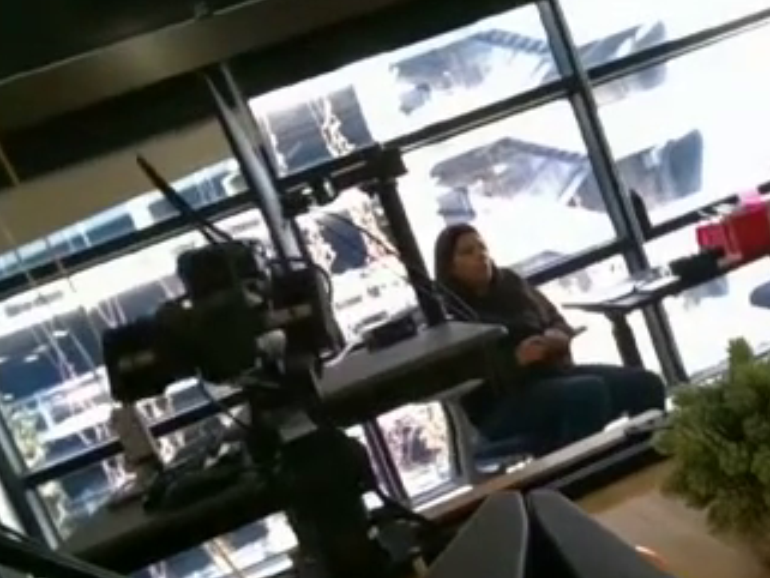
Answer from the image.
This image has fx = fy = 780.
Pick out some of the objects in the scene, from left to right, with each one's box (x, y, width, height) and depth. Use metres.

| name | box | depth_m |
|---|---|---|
| desk | [62, 324, 442, 249] | 1.204 |
| red box | [696, 218, 31, 34] | 3.050 |

